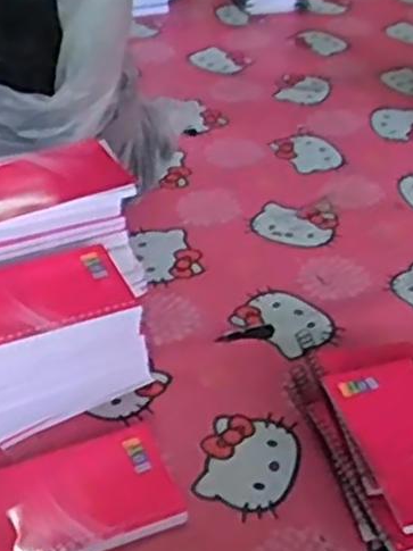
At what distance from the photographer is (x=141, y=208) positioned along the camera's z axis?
874mm

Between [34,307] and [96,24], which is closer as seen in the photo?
[34,307]

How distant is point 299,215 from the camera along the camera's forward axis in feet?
2.859

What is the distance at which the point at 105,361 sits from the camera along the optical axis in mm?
627

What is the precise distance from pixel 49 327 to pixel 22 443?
0.103 meters

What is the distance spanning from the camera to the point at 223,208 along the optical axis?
0.879 meters

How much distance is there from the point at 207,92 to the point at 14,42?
1.241ft

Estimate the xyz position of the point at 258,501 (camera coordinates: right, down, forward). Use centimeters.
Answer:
(3.7, 15.9, 59.9)

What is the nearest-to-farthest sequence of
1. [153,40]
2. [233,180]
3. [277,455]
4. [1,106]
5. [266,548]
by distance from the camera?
[266,548] → [277,455] → [1,106] → [233,180] → [153,40]

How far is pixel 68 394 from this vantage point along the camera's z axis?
0.632 meters

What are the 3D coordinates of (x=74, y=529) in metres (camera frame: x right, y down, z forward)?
(-0.088, 0.168, 0.565)

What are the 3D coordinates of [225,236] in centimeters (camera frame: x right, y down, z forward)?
(1.9, -3.9, 83.8)

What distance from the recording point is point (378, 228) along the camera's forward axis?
85.9 cm

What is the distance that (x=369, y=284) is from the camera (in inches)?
31.01

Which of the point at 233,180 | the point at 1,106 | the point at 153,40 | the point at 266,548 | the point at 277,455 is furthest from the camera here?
the point at 153,40

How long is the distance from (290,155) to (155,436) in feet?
1.468

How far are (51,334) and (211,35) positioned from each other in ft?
2.554

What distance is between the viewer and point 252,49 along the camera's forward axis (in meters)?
1.195

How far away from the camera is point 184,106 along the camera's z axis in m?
1.003

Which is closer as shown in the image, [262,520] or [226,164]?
[262,520]

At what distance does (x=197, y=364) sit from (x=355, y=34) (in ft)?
2.486

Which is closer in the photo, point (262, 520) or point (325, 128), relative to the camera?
point (262, 520)

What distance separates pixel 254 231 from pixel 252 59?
0.414 metres
